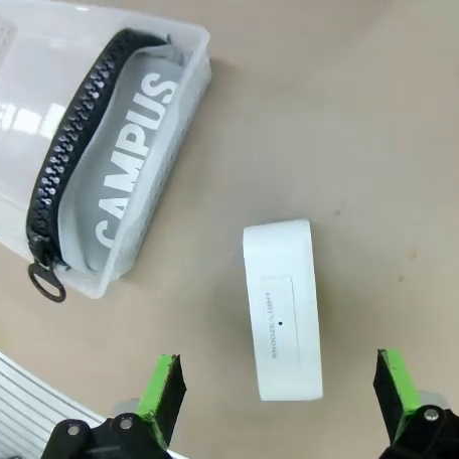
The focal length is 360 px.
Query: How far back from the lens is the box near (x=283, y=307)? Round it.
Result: 0.25m
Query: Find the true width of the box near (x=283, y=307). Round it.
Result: 0.05m
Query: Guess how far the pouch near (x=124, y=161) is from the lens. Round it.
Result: 0.27m
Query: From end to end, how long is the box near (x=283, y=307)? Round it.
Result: 0.13m
